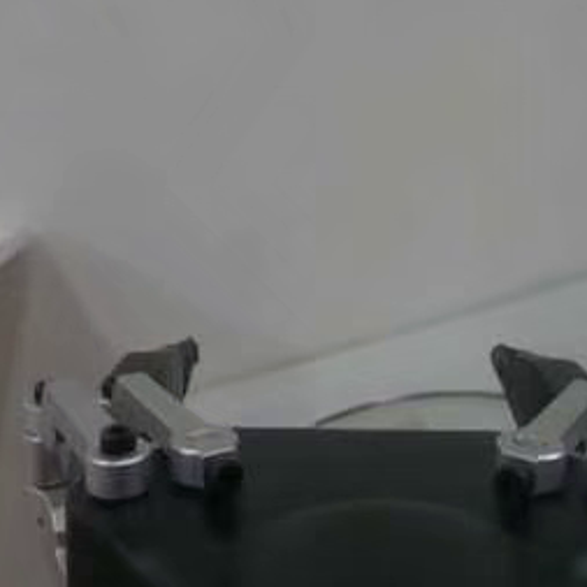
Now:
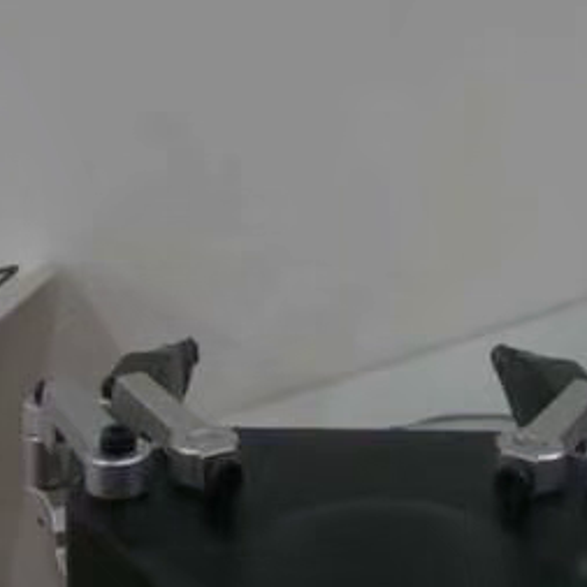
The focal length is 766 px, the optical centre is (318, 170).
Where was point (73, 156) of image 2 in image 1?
[48, 123]
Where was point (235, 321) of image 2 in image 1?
[212, 295]
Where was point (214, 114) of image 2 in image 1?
[194, 83]
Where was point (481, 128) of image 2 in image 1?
[466, 104]
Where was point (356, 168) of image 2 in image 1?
[338, 141]
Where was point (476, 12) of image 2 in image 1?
out of view
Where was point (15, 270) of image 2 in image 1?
out of view
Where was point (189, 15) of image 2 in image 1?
out of view
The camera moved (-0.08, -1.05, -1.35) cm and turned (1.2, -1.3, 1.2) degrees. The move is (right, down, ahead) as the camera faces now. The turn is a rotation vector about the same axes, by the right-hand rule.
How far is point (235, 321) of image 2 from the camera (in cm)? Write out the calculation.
Match in image 1: (212, 295)
Lens distortion: small
Corrected for the turn = (212, 295) rotated by (-1.2, 1.3, -1.2) degrees = (232, 313)
Parallax in y = 313 - 321 = -8 px, too small to triangulate
Estimated depth ≈ 74.8 cm
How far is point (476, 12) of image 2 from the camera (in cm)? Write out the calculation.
Match in image 1: out of view, so can't triangulate
Estimated depth ≈ 69.6 cm
